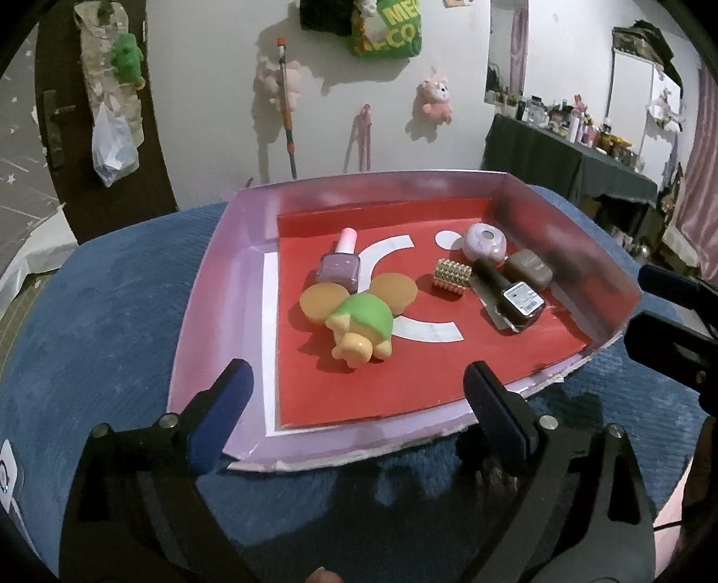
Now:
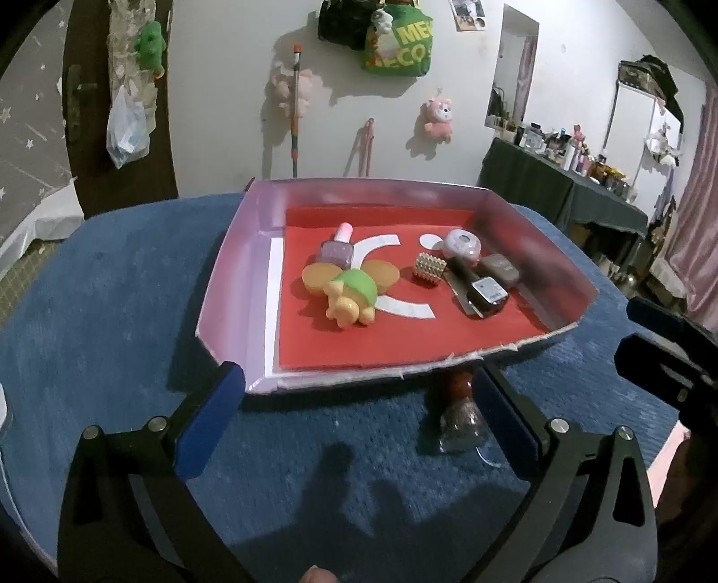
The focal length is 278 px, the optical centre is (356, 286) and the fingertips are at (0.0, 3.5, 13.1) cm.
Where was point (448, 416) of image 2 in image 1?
[485, 471]
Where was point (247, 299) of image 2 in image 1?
[238, 336]
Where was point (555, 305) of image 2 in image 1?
[591, 305]
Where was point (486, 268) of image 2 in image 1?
[515, 269]
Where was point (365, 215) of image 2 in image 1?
[370, 216]
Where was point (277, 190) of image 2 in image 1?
[266, 196]
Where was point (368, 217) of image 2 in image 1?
[373, 218]
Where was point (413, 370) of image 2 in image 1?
[442, 419]
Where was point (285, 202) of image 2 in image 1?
[277, 208]
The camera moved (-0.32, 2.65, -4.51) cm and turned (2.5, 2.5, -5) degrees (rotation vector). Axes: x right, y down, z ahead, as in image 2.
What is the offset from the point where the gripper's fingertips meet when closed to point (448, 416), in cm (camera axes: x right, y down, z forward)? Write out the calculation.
In image 1: (485, 471)
Lens distortion: too large to triangulate
Depth ≈ 15.4 cm
Right of the camera ≈ 5.8 cm
Down from the camera ≈ 8.2 cm
Offset = (right, down, depth) - fingertips = (5.8, 8.2, 15.4) - (0.0, 3.5, 13.1) = (5.8, 4.7, 2.3) cm
Between the fingers? no
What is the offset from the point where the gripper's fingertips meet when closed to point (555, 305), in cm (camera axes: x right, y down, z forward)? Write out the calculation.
In image 1: (591, 305)
Lens distortion: too large to triangulate
Depth ≈ 24.4 cm
Right of the camera ≈ 21.6 cm
Down from the camera ≈ 2.0 cm
Offset = (right, down, depth) - fingertips = (21.6, 2.0, 24.4) - (0.0, 3.5, 13.1) = (21.6, -1.5, 11.3) cm
Between the fingers? no
